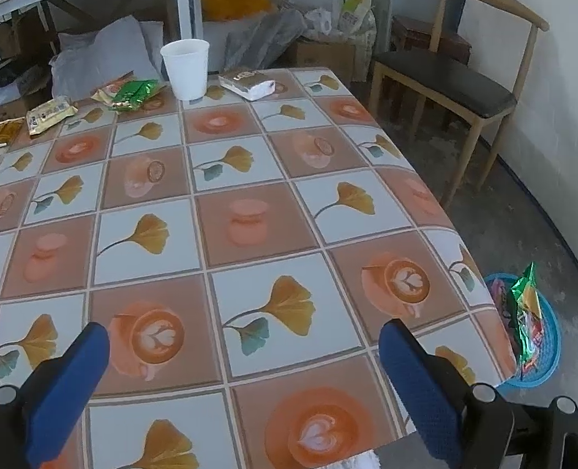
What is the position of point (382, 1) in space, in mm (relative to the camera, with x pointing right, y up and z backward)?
(527, 1188, -1405)

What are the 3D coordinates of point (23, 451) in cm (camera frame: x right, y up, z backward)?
(-5.3, -4.6, -4.3)

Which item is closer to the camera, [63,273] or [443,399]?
[443,399]

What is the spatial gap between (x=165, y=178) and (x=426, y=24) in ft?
4.923

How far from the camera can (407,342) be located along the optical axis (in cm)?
9.6

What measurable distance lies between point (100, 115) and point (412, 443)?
0.847m

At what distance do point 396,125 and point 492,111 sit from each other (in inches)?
27.25

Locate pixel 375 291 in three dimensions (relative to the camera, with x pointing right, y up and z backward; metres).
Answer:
(0.069, -0.045, -0.259)

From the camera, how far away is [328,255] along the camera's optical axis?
11.13 inches

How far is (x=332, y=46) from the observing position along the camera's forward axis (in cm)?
136.0

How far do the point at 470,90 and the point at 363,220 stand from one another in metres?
0.763

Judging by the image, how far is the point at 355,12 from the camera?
1.494m

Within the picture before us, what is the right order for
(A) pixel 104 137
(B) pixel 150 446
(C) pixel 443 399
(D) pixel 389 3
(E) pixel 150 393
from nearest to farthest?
(C) pixel 443 399 → (B) pixel 150 446 → (E) pixel 150 393 → (A) pixel 104 137 → (D) pixel 389 3

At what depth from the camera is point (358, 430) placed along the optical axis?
18.5 centimetres

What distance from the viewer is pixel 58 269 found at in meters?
0.249

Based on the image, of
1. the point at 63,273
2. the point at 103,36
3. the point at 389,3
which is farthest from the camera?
the point at 389,3

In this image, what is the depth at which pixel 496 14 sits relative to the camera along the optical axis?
107.9cm

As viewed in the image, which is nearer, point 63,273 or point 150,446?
point 150,446

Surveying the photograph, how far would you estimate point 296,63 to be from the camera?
4.526ft

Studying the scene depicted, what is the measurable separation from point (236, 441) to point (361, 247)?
0.611ft

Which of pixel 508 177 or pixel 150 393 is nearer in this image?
pixel 150 393

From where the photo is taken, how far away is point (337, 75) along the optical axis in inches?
57.83

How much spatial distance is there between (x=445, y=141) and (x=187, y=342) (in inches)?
57.67
